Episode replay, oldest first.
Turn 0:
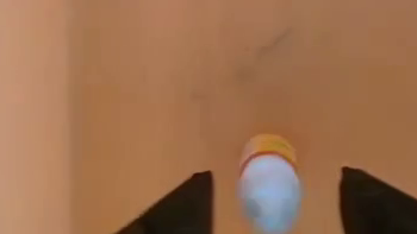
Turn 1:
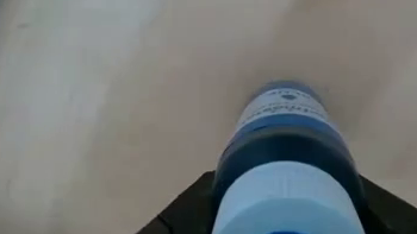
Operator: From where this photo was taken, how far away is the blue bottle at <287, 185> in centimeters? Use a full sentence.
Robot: The blue bottle at <287, 185> has a depth from the camera of 6.3 cm.
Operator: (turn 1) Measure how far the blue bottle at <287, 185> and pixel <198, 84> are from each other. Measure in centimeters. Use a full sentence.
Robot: The blue bottle at <287, 185> and pixel <198, 84> sit about 10.3 cm from each other.
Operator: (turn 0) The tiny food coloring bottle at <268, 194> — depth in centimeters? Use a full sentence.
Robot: The range from the camera to the tiny food coloring bottle at <268, 194> is 9.7 cm.
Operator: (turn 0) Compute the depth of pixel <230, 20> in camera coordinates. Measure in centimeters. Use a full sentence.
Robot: From the look of it, pixel <230, 20> is 12.3 cm from the camera.
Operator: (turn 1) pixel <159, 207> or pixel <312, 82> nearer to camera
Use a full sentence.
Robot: Of pixel <312, 82> and pixel <159, 207>, the one nearer the lens is pixel <312, 82>.
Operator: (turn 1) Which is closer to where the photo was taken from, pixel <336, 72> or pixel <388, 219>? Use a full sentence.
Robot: Of pixel <336, 72> and pixel <388, 219>, the one in front from the camera's view is pixel <388, 219>.
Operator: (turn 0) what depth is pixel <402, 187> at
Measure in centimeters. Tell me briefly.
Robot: From the lens, pixel <402, 187> is about 12.9 cm away.
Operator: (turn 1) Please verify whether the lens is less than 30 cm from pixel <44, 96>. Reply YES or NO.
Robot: YES.
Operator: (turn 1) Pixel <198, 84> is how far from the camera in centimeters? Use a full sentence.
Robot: From the look of it, pixel <198, 84> is 16.2 cm from the camera.
